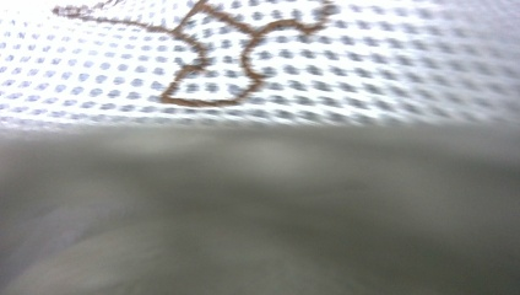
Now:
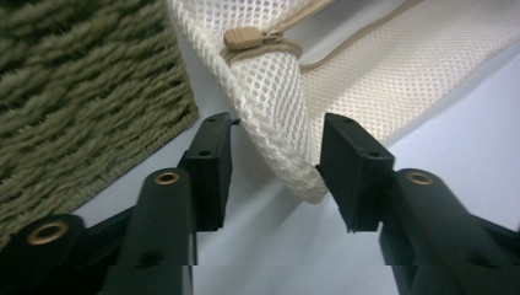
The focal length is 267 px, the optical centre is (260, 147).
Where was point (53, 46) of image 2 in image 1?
out of view
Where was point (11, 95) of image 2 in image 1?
out of view
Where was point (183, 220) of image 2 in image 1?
on the gripper
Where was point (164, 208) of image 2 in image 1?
on the gripper
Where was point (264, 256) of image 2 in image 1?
out of view
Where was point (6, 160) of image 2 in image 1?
out of view
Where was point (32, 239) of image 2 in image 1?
on the gripper
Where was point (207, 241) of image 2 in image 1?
out of view
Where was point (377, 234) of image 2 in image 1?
out of view
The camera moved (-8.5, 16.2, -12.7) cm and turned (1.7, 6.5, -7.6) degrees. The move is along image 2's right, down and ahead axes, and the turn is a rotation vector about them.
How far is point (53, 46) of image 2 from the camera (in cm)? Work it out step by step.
In image 1: out of view, so can't triangulate
Depth ≈ 8.2 cm
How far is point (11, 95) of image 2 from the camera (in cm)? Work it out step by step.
In image 1: out of view, so can't triangulate
Depth ≈ 8.2 cm
